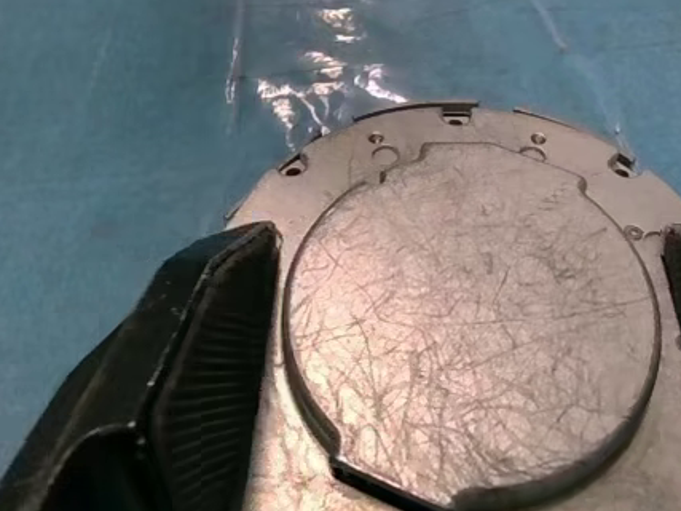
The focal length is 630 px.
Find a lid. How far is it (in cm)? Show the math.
Pixel: (469, 312)
Edges: (273, 350), (676, 329)
Size in the image = sqrt((676 - 273)^2 + (350 - 329)^2) = 404 px
Actual size ≈ 5.9 cm
Distance from the camera = focal length * actual size / size in the image = 630 * 5.9 / 404 = 9.2 cm
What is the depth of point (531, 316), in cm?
8.9
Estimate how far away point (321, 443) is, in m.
0.081
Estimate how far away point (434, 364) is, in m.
0.084
